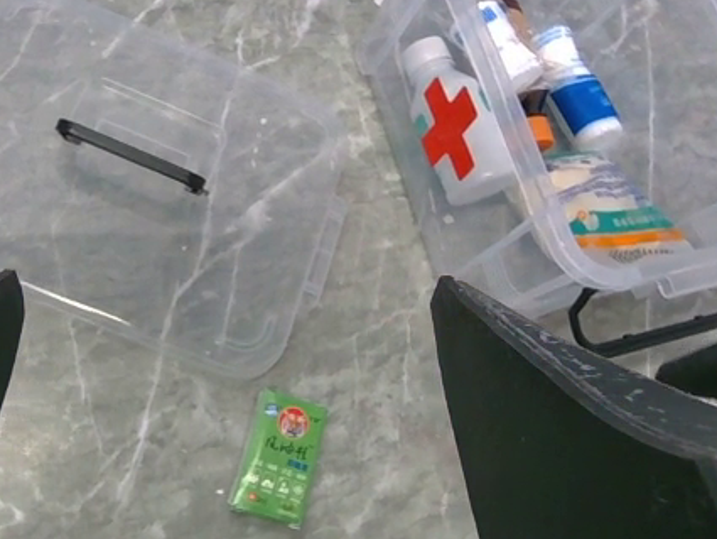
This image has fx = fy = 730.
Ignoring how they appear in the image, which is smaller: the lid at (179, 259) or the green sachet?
green sachet

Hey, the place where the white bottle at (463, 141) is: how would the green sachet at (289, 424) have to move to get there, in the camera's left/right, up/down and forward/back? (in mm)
93 right / 141 up / 28 forward

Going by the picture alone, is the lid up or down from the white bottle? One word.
down

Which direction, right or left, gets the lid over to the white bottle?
right

